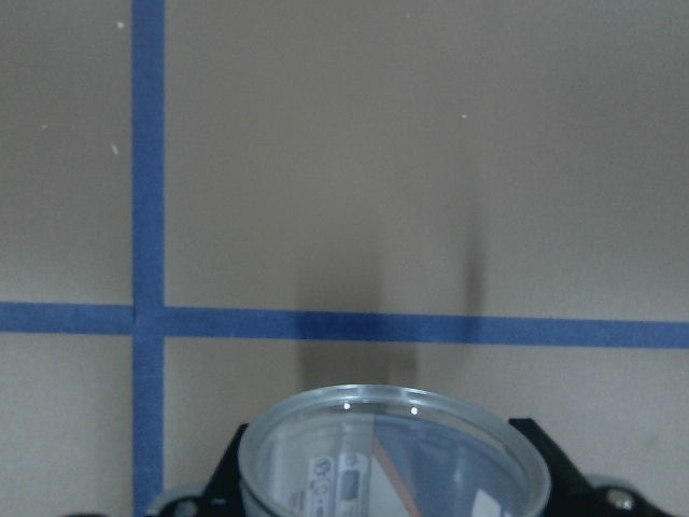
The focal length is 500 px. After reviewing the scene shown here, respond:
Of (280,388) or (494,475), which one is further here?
(280,388)

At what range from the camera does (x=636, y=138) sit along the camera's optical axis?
178 mm

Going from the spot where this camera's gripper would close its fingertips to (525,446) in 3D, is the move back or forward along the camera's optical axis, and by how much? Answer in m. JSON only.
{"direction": "back", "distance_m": 0.023}

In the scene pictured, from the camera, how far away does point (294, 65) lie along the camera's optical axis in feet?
0.540

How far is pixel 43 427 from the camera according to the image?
16.7 cm

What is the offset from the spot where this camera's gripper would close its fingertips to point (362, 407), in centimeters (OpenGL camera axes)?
(-0.7, 0.9, -0.4)

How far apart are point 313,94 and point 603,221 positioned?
112 mm

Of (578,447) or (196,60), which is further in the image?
(578,447)

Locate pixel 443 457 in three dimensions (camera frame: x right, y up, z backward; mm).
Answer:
(31, -62, -159)

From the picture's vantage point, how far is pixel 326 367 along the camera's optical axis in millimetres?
174

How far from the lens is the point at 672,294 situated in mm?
184

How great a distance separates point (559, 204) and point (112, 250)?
15.4cm

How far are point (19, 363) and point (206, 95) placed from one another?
108 millimetres

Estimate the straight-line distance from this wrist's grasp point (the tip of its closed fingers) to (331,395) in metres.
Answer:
0.022

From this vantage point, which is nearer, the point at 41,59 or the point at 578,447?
the point at 41,59

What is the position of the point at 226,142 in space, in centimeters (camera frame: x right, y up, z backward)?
(-3.9, 3.9, -16.5)

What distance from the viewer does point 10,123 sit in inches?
6.22

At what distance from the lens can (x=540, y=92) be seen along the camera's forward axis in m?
0.173

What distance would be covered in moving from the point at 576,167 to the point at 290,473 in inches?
5.54

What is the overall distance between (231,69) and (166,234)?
58 mm

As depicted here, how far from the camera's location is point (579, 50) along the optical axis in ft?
0.567

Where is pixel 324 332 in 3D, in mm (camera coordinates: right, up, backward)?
(-7, -25, -173)

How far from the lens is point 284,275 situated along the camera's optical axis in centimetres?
17.0

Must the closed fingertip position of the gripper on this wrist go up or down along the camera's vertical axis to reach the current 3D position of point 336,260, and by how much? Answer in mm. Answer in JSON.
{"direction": "up", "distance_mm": 58}
